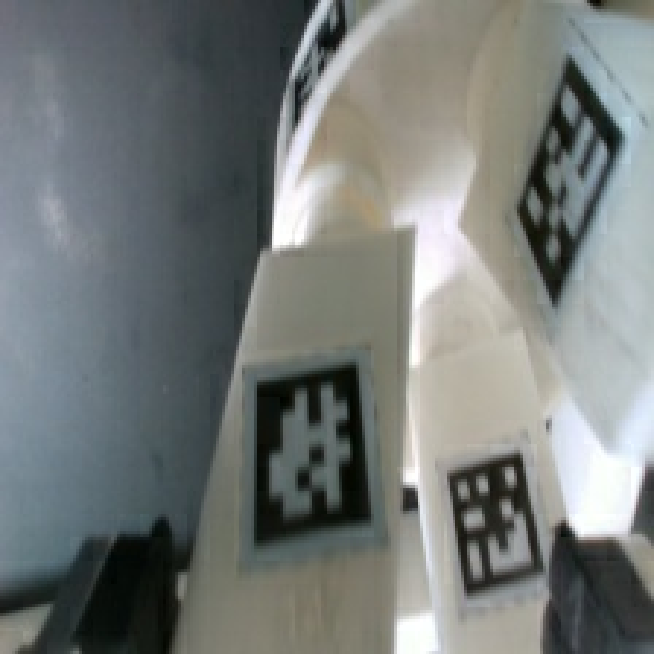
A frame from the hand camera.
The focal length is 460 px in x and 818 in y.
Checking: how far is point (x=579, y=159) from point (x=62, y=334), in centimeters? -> about 16.6 cm
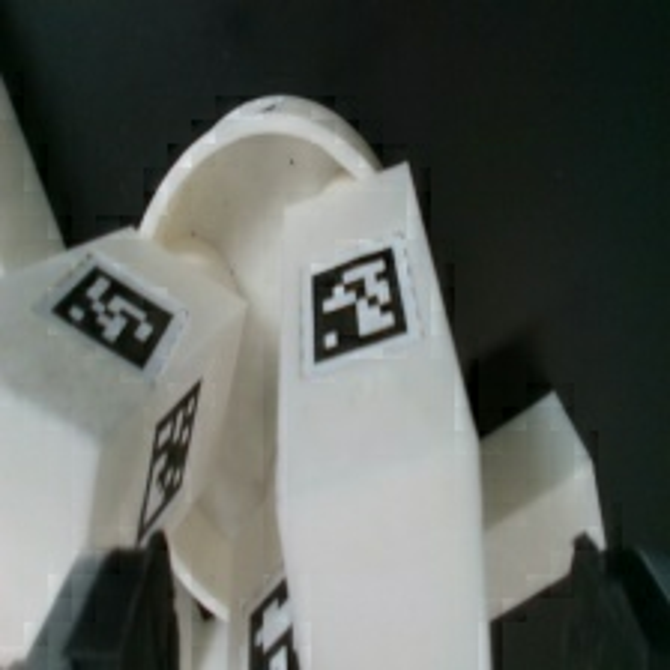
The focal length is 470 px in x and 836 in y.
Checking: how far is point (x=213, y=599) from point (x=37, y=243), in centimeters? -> about 8.7 cm
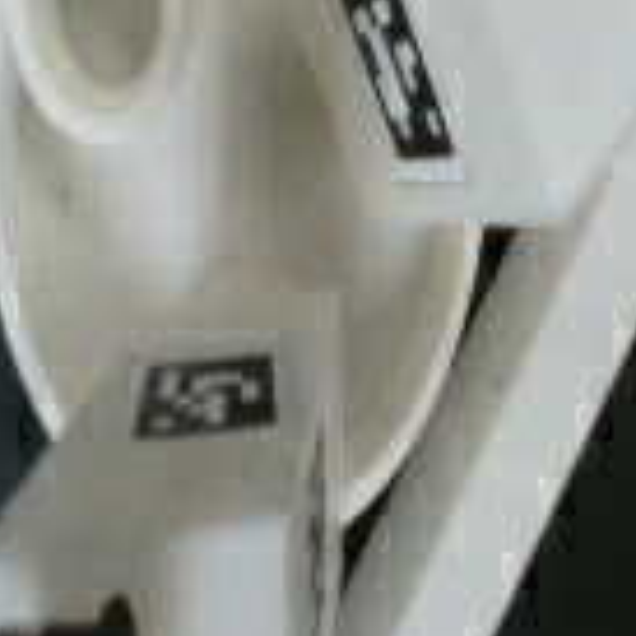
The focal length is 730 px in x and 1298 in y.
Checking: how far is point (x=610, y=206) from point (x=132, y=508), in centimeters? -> about 11.8 cm
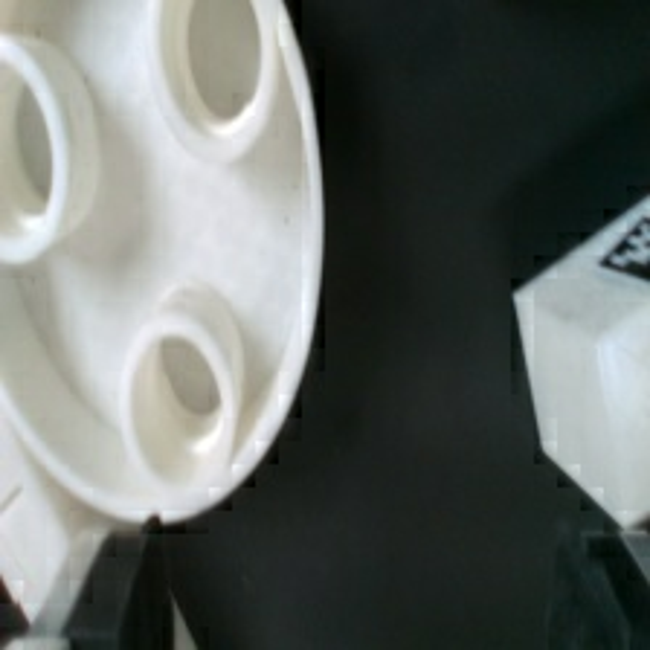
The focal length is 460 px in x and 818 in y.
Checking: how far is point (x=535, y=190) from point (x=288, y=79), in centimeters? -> about 8.5 cm
